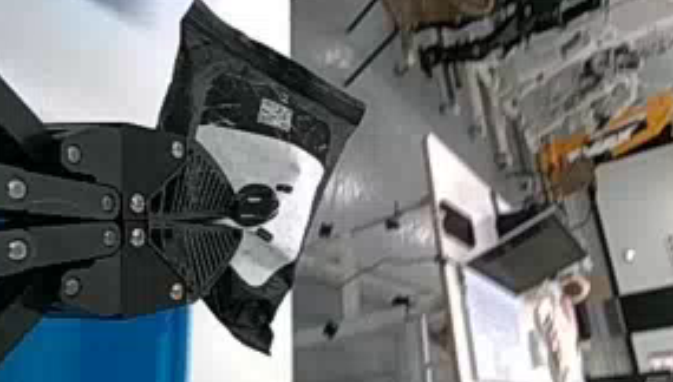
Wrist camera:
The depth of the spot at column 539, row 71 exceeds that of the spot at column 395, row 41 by 171cm.
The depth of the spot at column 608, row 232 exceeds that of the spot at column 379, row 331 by 674cm.
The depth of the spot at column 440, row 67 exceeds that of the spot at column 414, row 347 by 141cm.
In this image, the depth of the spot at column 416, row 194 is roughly 282cm.
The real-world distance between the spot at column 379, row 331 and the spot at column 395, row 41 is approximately 183cm.
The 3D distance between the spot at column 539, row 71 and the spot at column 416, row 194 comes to 280cm.
